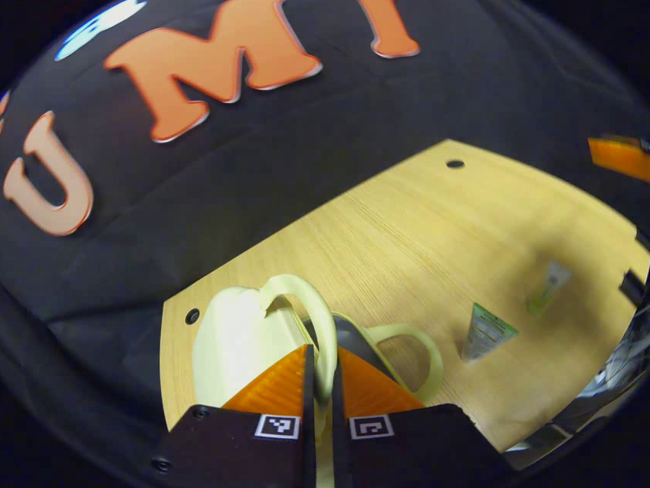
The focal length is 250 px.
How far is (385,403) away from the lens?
75 millimetres

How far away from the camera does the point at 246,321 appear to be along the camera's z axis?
176mm

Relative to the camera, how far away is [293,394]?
82 millimetres

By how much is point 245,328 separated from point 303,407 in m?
0.11

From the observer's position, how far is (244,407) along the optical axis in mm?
69

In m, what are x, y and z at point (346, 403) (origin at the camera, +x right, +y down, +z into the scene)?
(0.009, 0.070, 0.077)

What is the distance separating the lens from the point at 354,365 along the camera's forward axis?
11.1 cm

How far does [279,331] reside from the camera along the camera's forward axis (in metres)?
0.16

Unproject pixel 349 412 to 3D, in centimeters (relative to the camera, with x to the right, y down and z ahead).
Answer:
(1.0, 7.0, 7.0)

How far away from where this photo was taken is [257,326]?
168mm

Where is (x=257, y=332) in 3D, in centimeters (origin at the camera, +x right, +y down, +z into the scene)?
(-5.0, 7.4, 16.5)

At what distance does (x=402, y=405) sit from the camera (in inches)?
2.88

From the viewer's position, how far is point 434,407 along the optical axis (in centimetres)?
6.2
